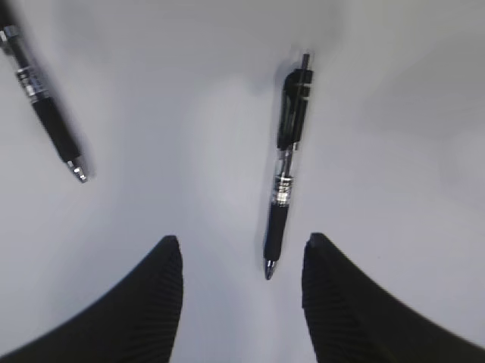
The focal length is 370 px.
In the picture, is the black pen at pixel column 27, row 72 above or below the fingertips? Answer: Above
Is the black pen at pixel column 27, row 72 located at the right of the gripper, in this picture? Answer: No
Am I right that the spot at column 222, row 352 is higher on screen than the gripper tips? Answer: No
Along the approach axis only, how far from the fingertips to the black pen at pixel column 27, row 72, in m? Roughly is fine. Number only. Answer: 0.12
